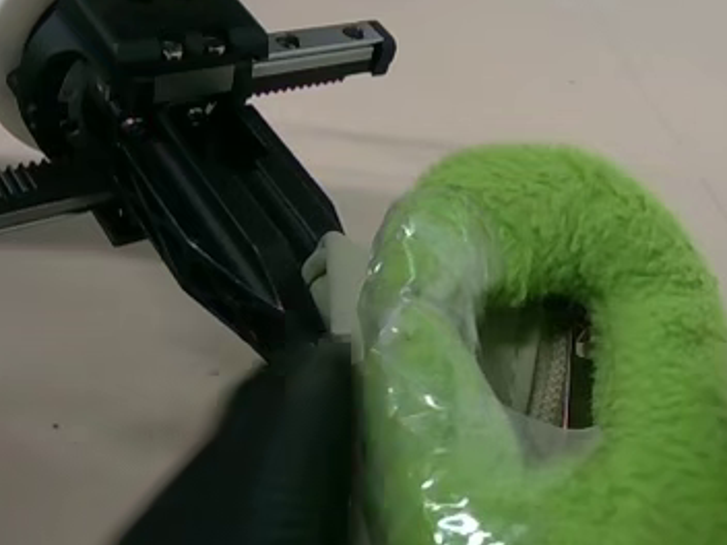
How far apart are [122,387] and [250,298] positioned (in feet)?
0.53

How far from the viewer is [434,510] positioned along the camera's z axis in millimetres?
78

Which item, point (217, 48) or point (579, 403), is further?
point (217, 48)

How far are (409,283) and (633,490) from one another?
33 mm

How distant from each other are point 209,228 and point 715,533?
12.1cm

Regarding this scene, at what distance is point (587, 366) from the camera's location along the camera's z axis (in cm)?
10.0

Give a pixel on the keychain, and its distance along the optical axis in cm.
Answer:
(575, 403), 9.8 cm

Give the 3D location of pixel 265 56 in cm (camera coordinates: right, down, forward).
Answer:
(-2.2, -4.9, 19.1)

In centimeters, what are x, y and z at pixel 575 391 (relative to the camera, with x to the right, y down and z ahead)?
(2.6, 1.5, 9.9)

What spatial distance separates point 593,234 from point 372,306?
0.03 metres

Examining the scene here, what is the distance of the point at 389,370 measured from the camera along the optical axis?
0.09 m

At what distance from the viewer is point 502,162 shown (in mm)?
108

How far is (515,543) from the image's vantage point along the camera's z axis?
74 millimetres

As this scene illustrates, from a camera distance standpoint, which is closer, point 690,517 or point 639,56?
point 690,517

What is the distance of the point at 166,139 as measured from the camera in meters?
0.18

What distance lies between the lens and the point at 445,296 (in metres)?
0.09

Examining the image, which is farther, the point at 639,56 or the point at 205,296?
the point at 639,56

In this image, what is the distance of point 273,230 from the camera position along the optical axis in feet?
0.57
